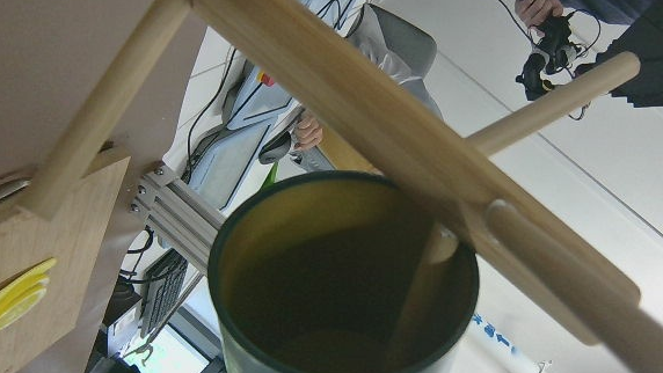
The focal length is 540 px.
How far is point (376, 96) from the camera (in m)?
0.162
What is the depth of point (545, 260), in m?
0.122
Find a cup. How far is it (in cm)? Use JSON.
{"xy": [313, 261], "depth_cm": 20.7}
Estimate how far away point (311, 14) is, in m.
0.170
